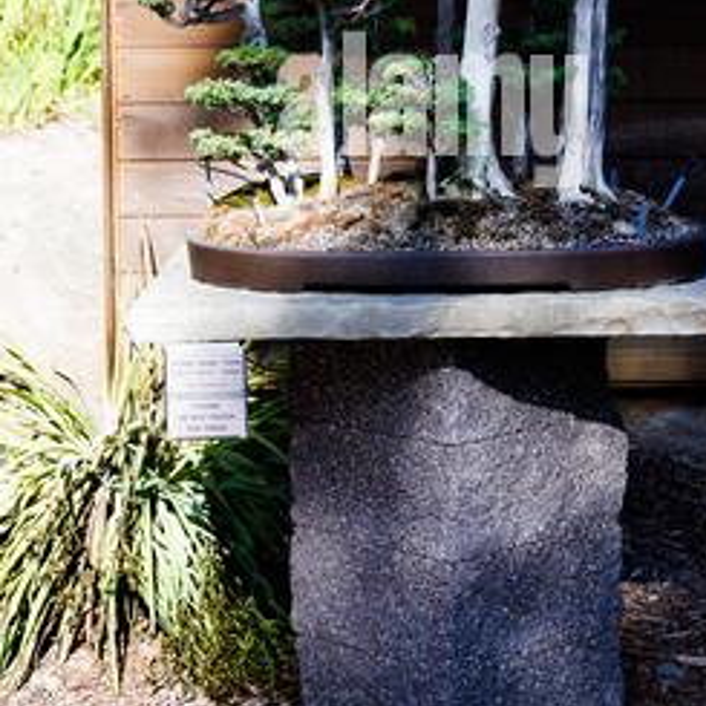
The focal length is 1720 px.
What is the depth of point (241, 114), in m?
3.36
